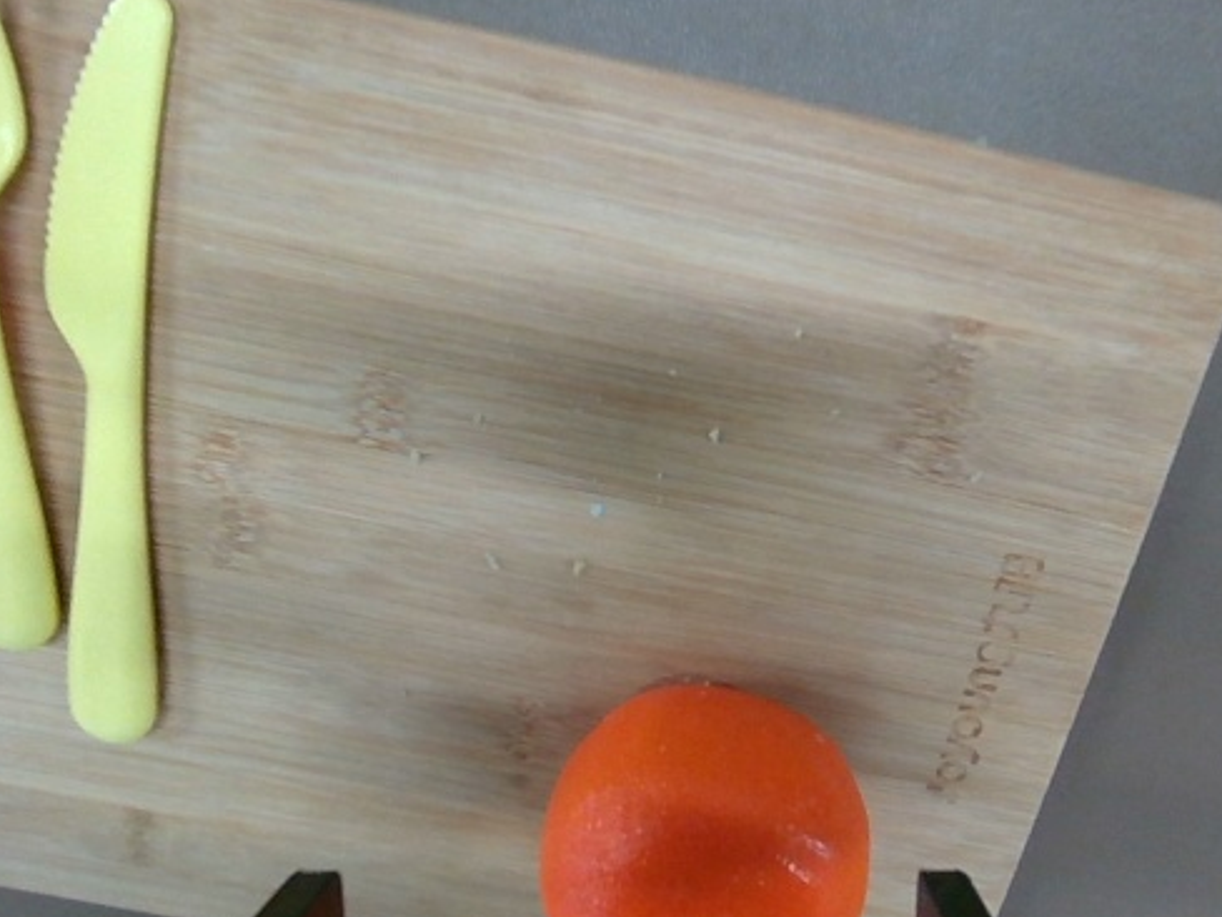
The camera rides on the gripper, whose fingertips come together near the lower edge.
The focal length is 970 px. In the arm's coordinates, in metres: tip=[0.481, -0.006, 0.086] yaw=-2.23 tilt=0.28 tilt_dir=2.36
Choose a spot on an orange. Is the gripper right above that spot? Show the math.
Orange: pixel (704, 833)
Going straight down, the gripper lands at: (651, 746)
Offset right in the image ≈ 0.011 m
Offset up in the image ≈ -0.011 m
Image right, in the arm's axes = (cos(yaw), sin(yaw)) = (cos(-2.23), sin(-2.23)) = (-0.612, -0.790)
Image up, in the arm's axes = (-sin(yaw), cos(yaw)) = (0.790, -0.612)
Move = offset right · image right + offset up · image up = 0.011 · (-0.612, -0.790) + (-0.011) · (0.790, -0.612) = (-0.015, -0.002) m
Target = tip + move = (0.481, -0.006) + (-0.015, -0.002) = (0.466, -0.008) m
Length of the move = √((-0.015)² + (-0.002)²) = 0.015 m
Lined up (within 0.02 m)? 0.015 < 0.02, so yes
